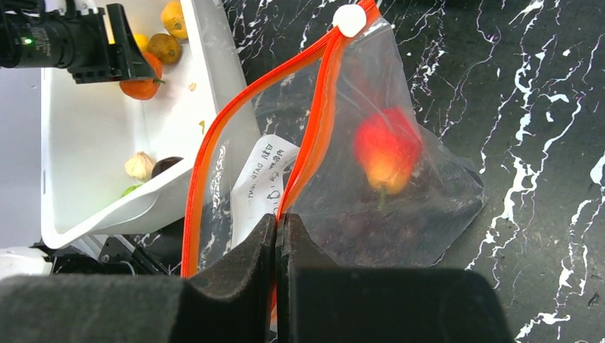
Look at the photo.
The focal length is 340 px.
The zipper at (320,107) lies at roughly 14.9cm from the camera.
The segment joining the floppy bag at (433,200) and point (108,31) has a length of 50.3cm.
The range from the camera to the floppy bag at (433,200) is 31.7cm.
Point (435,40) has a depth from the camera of 40.4cm.
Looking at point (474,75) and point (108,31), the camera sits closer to point (474,75).
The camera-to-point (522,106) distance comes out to 34.5cm.
